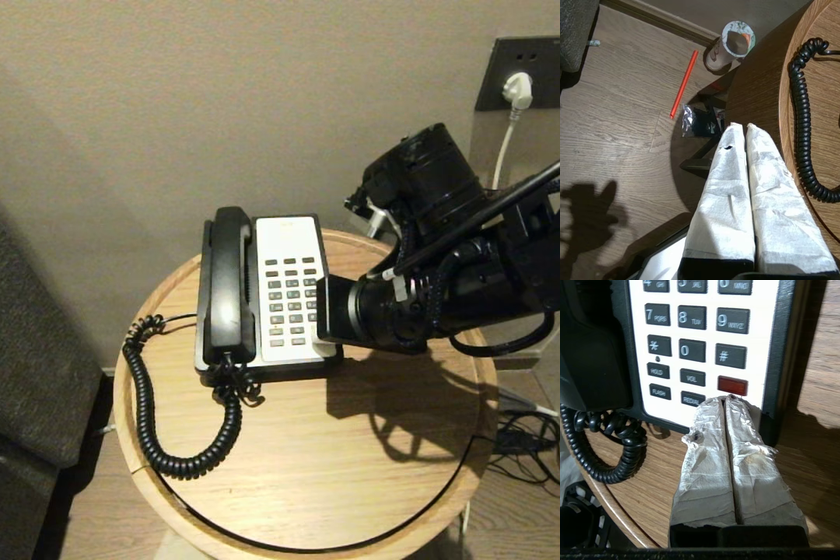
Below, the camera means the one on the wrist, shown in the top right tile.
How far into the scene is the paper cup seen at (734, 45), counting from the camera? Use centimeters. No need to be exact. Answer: 80
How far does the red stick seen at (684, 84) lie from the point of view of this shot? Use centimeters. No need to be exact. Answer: 93
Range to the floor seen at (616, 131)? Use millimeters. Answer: 864
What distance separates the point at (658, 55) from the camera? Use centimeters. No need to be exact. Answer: 91
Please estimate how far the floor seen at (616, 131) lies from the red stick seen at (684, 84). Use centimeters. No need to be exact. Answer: 25
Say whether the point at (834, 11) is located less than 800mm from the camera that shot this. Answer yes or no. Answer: yes
